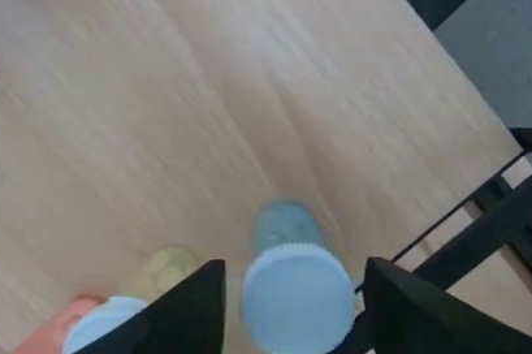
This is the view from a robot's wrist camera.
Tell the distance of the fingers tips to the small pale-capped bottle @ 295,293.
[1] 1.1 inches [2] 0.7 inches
2
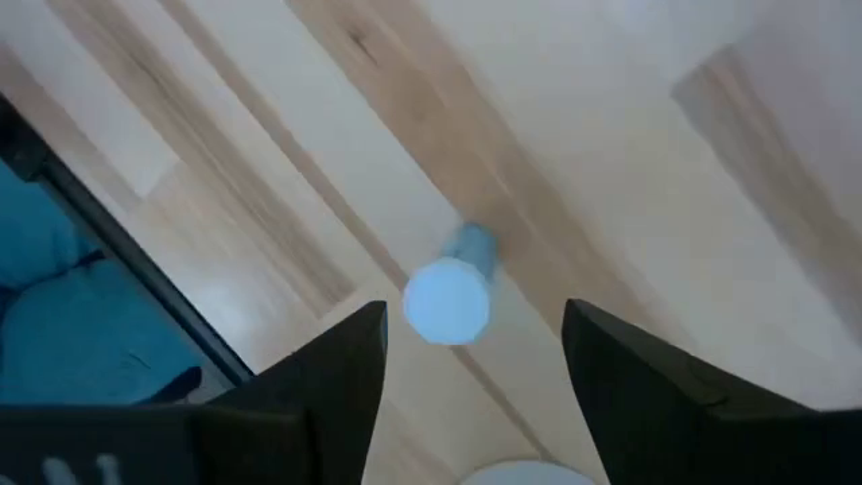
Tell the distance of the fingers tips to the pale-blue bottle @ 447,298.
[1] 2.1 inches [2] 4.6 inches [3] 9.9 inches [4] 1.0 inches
4
